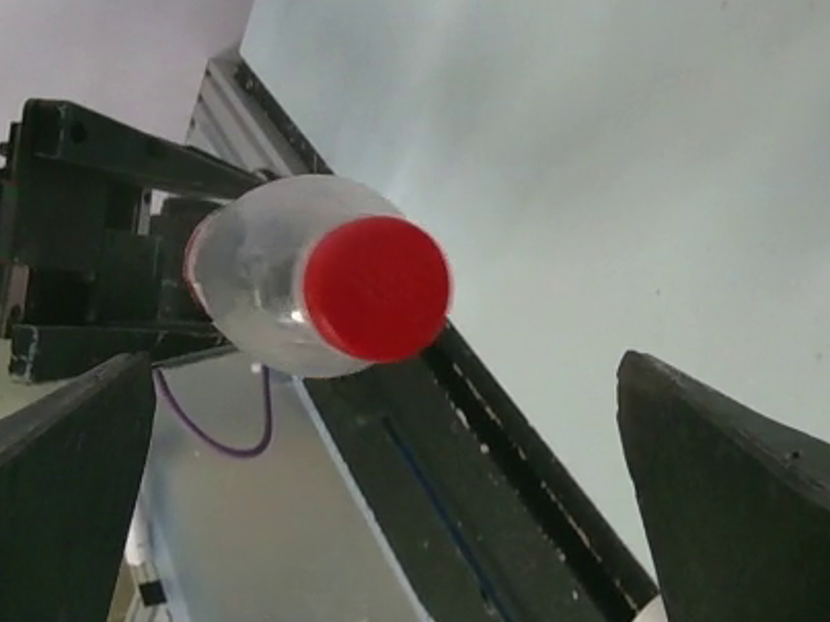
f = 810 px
Determine whether the red cap is wider than 1 cm. (yes/no)

Yes.

